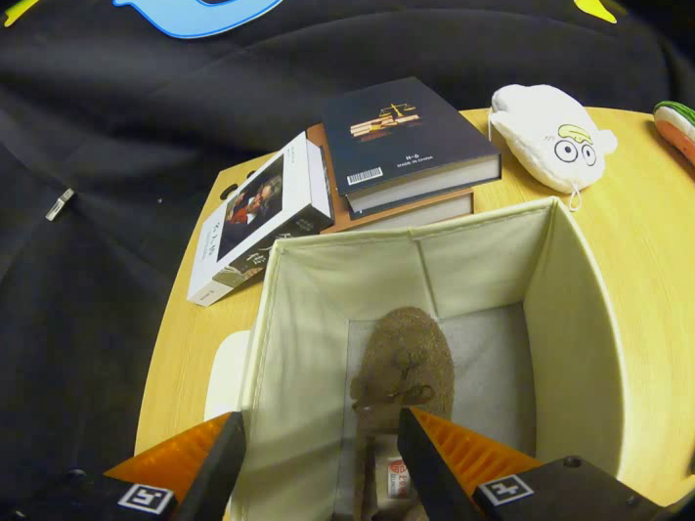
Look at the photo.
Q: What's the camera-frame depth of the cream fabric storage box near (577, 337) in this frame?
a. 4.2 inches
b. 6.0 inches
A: b.
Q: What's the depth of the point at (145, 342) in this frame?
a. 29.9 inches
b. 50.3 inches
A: a.
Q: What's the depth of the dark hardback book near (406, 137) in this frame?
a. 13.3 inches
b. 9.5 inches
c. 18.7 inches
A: a.
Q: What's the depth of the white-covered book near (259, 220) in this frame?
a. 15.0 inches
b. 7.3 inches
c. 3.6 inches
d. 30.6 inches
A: a.
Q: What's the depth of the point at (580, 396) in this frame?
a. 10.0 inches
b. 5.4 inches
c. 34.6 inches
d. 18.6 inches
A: b.
